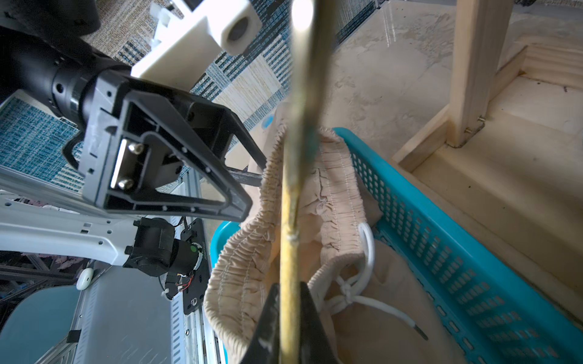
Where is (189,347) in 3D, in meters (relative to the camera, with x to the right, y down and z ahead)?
(-0.194, 0.292, 0.386)

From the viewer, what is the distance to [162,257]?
1.254 ft

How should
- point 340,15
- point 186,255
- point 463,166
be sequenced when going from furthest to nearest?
point 340,15 → point 186,255 → point 463,166

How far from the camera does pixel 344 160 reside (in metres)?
0.199

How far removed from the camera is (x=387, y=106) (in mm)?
393

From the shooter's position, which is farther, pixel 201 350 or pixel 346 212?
pixel 201 350

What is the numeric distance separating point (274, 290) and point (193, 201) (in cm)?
7.0

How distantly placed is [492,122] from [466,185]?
0.314ft

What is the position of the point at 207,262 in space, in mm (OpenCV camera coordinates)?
(-188, 168, 458)

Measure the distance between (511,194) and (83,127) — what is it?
0.423 m

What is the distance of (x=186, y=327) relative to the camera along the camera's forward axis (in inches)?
16.10

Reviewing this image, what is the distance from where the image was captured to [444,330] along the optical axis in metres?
0.221

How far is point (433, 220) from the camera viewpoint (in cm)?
18.4

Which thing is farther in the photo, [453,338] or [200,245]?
[200,245]

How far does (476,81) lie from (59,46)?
0.362 metres

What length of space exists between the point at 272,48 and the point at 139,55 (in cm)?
32.3

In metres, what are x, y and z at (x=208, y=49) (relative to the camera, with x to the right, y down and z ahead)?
(-0.060, -0.089, 0.147)

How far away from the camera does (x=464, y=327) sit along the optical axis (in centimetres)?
21.8

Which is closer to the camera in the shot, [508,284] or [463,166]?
[508,284]

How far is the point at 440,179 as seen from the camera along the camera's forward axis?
288mm

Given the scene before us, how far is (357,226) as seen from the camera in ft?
0.592

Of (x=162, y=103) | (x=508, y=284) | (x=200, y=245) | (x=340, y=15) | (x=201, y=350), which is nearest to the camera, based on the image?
(x=162, y=103)
